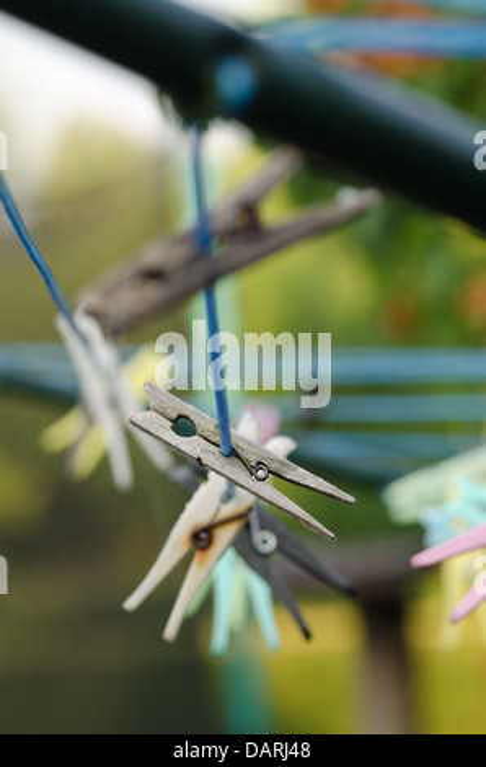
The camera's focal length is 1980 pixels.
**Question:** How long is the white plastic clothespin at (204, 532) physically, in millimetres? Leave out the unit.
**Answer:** 70

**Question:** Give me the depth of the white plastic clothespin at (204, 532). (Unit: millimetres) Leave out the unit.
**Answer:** 601

